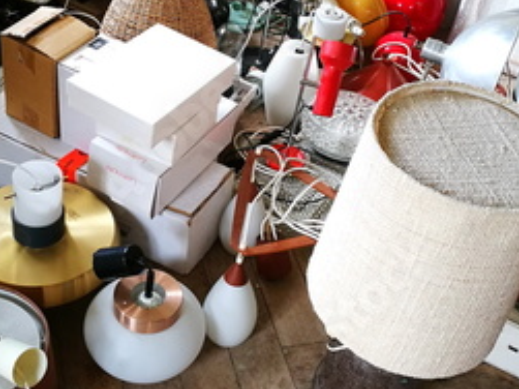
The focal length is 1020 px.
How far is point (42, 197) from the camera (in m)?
1.935
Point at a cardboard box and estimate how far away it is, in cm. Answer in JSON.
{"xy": [151, 87], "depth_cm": 191.4}
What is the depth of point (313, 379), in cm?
203.3
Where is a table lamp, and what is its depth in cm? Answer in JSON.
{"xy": [429, 247], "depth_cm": 133.1}
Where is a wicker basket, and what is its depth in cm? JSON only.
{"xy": [160, 5], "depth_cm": 221.8}
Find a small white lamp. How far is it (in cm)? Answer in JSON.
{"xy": [141, 319], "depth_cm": 188.1}
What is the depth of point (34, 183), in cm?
193.1
